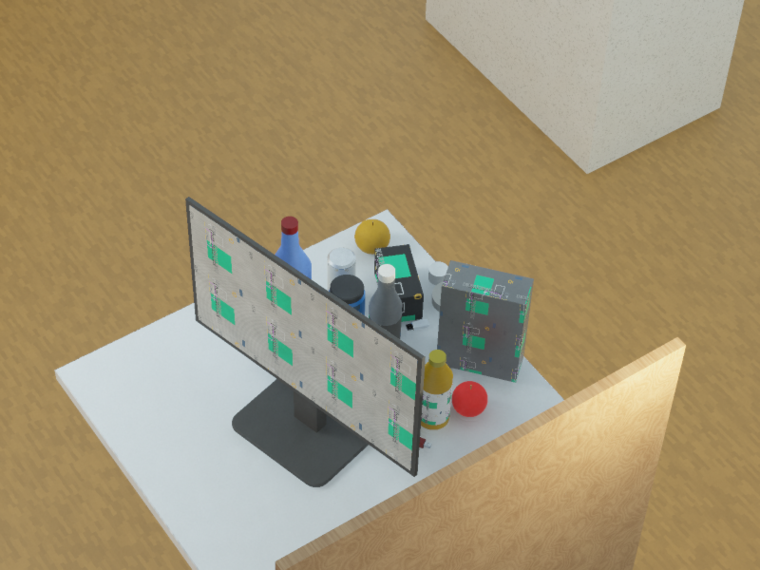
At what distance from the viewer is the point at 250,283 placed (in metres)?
3.070

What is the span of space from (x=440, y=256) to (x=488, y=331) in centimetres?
151.2

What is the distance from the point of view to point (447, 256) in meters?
4.761

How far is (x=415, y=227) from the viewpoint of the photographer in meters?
4.825

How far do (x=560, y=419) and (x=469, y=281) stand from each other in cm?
46.5

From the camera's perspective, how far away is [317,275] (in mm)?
3505

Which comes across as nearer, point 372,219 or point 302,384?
point 302,384

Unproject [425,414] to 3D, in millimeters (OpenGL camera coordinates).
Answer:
(80, -231, -3244)

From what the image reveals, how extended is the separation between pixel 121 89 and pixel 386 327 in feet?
6.897

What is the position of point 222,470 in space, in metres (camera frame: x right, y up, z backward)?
(-0.276, -0.326, -3.202)

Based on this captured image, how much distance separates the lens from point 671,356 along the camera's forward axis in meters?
2.900

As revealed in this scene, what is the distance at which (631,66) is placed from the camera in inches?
186.78

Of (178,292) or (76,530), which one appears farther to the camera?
(178,292)

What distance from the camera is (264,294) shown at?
3.059m

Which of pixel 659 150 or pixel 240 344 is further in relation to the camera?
pixel 659 150

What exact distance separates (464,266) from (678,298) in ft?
5.174

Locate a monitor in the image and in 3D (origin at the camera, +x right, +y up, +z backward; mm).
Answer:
(309,357), at (-120, -123, -3082)

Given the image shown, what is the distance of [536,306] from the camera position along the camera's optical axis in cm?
465.5
